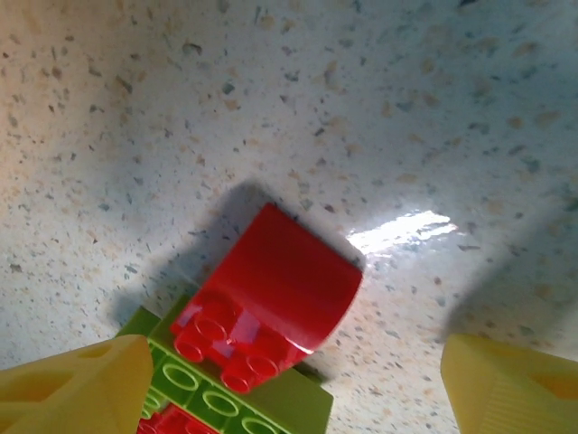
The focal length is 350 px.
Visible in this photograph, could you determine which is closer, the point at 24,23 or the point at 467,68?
the point at 467,68

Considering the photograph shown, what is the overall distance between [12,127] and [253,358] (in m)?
0.099

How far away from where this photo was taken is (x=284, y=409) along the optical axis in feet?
0.363

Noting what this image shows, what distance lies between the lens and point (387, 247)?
0.086m

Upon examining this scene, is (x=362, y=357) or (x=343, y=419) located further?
(x=343, y=419)

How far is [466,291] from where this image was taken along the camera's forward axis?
0.085 meters

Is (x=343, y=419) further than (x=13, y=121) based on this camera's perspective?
Yes

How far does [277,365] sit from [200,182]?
0.051m

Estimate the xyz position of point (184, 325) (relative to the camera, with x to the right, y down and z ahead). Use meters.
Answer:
(-0.029, 0.029, 0.098)

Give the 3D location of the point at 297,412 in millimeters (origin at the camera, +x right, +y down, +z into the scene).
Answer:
(2, 61, 112)

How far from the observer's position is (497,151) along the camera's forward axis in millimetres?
65

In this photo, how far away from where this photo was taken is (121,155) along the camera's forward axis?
9.8cm

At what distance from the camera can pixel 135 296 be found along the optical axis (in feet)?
0.450

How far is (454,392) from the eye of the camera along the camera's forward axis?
0.087 m

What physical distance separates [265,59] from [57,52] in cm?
5.5

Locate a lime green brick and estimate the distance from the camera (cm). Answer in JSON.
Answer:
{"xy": [226, 398], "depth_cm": 11.1}

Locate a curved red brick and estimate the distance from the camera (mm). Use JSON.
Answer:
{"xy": [279, 280], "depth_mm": 86}

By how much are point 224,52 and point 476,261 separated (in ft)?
0.234

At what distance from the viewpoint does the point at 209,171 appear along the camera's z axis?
9.0cm
